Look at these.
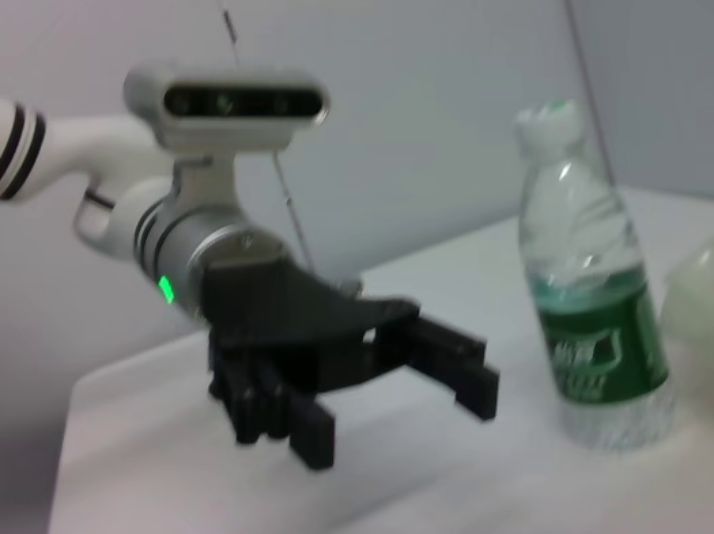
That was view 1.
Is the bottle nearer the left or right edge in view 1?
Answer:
right
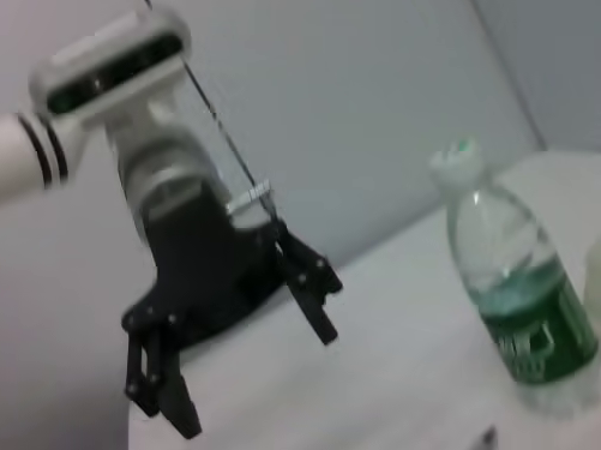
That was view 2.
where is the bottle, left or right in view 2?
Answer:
right
